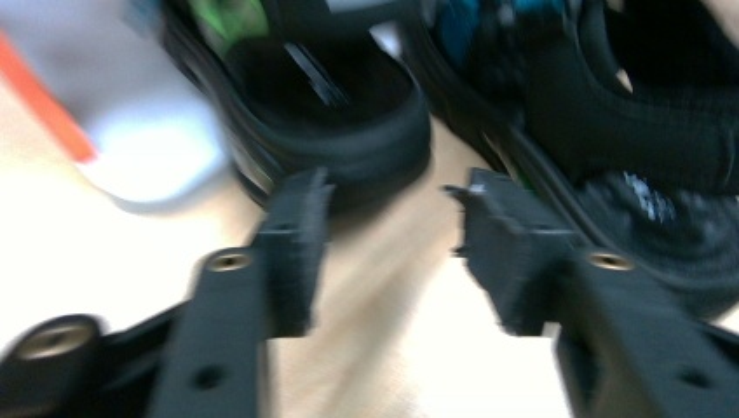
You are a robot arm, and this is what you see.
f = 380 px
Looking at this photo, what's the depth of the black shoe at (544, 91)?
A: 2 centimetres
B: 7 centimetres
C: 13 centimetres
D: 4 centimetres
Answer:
C
